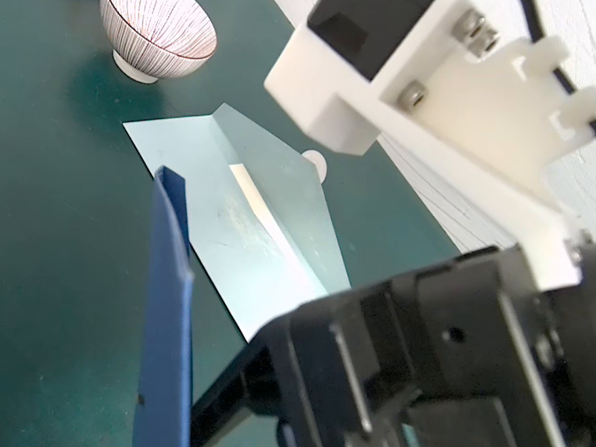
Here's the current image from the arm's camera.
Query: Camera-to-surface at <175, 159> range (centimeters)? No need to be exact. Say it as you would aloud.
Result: Thirty-eight centimetres.
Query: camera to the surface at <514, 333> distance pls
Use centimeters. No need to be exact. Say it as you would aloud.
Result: Eleven centimetres.
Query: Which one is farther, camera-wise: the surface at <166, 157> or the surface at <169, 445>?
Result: The surface at <166, 157>.
